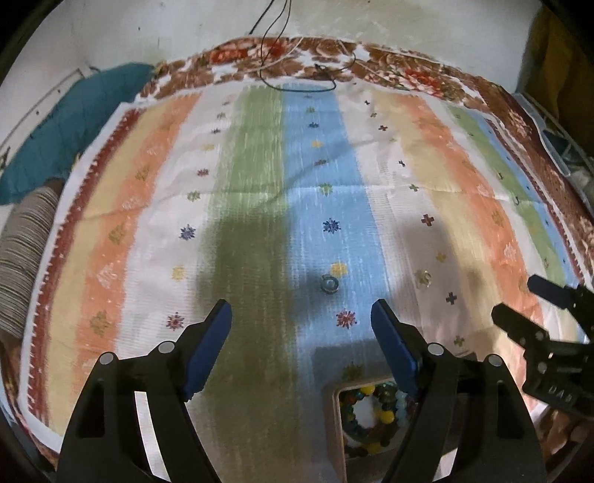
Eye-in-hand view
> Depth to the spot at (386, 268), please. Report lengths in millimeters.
260mm from the camera.
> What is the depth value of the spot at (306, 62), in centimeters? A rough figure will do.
Approximately 56cm.
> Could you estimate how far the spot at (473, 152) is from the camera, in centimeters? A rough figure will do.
That's 41cm.
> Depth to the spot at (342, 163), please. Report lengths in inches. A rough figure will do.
It's about 13in away.
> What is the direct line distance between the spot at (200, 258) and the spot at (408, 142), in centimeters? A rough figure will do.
Roughly 42cm.
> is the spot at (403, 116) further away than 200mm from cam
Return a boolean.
True
